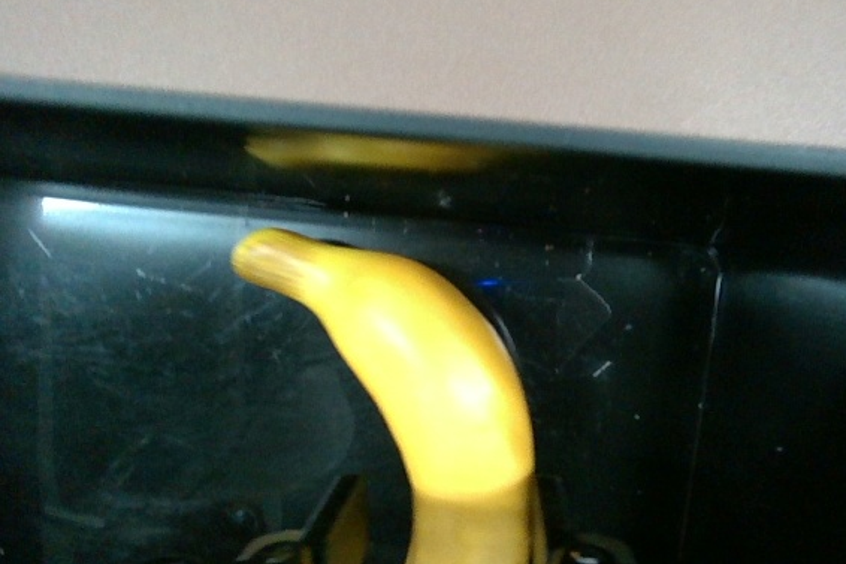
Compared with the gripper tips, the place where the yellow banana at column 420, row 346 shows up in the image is higher.
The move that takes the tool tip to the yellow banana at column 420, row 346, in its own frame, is 1 centimeter to the left, 5 centimeters up and 1 centimeter back.
